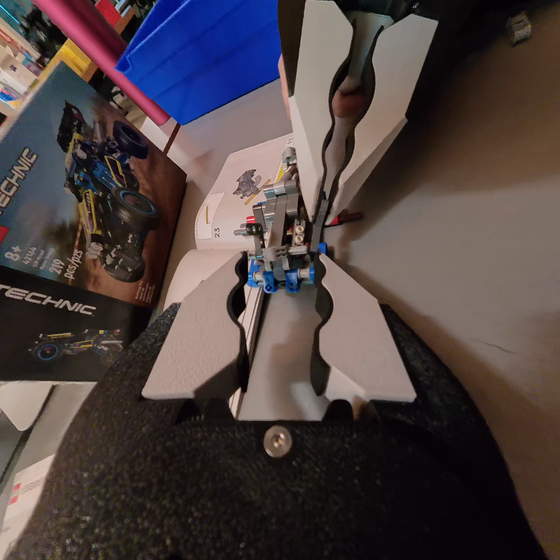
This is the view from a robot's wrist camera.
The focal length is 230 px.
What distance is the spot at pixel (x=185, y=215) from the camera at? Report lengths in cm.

The spot at pixel (x=185, y=215) sits about 28.7 centimeters away.

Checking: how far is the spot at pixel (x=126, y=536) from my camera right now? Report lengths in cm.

3.8 centimeters.

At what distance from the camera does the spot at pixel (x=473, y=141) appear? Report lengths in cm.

The camera is 14.9 centimeters from the spot at pixel (x=473, y=141).

